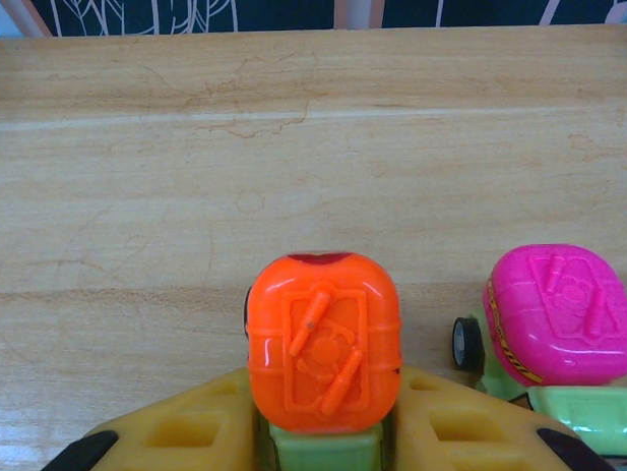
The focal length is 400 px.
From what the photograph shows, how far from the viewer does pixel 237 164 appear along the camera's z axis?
0.141 m

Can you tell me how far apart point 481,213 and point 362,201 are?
38 mm

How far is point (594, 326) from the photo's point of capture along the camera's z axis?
0.074 meters

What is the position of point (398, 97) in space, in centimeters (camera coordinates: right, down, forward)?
(3.3, -5.4, 15.6)

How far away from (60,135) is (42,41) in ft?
0.209

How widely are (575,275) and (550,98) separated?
4.05 inches

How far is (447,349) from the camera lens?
0.352 ft

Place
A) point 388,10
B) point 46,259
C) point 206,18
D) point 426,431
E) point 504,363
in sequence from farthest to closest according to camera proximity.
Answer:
point 206,18
point 388,10
point 46,259
point 504,363
point 426,431

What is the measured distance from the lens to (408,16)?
345mm

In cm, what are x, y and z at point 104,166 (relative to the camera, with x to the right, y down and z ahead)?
(-7.4, -2.5, 14.2)

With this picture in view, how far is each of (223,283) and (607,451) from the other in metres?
0.095

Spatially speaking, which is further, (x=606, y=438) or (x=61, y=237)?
(x=61, y=237)

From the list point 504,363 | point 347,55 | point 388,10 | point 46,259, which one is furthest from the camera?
point 388,10

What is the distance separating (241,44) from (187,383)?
14.0 cm

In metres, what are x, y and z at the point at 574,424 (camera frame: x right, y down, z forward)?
(0.047, 0.034, 0.071)

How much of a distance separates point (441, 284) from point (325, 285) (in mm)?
64

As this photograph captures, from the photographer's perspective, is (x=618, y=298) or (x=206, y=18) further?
(x=206, y=18)

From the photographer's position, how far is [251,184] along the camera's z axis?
137 mm

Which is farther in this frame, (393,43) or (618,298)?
(393,43)

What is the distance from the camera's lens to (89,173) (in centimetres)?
14.1

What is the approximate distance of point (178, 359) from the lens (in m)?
0.107

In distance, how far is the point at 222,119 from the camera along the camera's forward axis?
5.99 inches

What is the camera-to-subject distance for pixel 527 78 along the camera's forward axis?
0.525 ft
